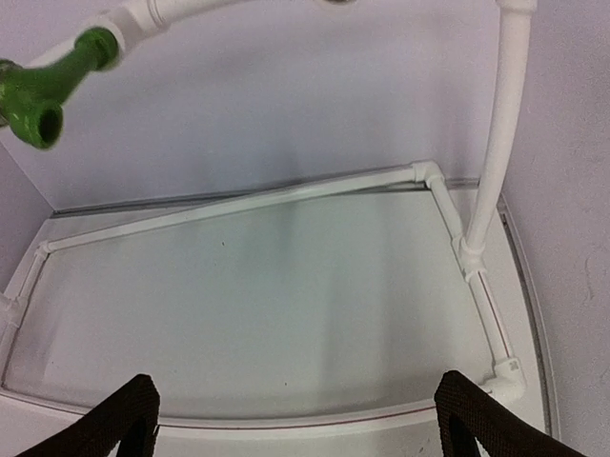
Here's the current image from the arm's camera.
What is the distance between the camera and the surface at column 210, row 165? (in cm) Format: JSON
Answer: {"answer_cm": 62.2}
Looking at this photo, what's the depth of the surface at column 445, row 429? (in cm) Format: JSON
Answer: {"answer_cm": 8.5}
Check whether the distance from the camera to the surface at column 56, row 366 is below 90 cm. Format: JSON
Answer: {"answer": true}
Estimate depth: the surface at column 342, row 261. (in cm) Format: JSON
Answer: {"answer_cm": 47.8}
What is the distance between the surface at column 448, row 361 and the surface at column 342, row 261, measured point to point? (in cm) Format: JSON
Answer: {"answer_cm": 20.8}
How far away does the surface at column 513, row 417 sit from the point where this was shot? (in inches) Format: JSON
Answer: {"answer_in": 2.5}
